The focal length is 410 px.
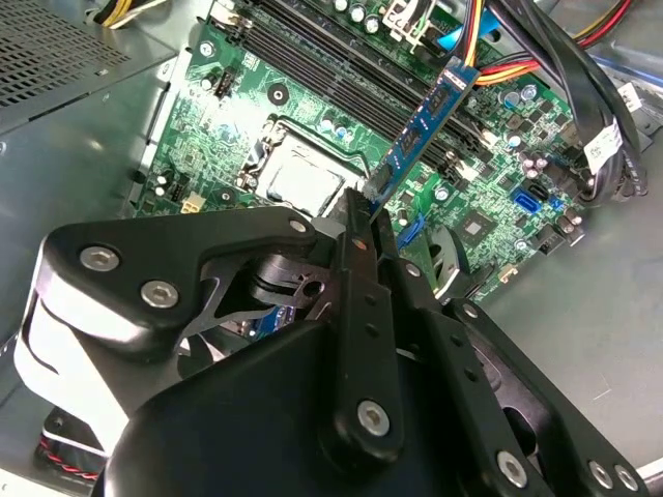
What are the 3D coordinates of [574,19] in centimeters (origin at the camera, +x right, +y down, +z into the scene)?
(10.2, -9.4, 16.9)

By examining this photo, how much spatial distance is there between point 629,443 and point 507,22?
18.3 centimetres

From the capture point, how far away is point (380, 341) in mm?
84

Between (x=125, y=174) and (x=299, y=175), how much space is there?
0.356 feet

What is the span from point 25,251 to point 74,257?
5.04 inches

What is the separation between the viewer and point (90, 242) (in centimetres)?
7.6

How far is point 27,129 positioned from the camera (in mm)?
126

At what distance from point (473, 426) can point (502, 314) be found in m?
0.23

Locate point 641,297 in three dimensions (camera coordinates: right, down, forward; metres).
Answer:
(0.153, 0.026, 0.200)

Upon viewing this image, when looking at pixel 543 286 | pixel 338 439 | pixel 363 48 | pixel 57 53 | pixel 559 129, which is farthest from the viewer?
pixel 543 286

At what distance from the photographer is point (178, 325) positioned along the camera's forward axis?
71 mm

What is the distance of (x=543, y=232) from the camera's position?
259mm

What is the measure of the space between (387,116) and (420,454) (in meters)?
0.19

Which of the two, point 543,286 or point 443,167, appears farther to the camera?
point 543,286

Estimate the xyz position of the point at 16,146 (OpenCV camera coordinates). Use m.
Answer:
(-0.096, -0.030, 0.124)

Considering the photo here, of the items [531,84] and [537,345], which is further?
[537,345]

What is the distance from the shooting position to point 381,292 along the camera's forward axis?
0.331 ft

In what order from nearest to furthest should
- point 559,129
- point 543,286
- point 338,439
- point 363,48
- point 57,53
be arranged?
point 338,439, point 57,53, point 363,48, point 559,129, point 543,286

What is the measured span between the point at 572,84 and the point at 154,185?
23.5 cm

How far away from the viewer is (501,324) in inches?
10.96

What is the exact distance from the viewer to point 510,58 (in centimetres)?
17.4

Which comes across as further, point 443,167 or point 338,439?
point 443,167

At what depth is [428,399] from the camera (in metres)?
0.08
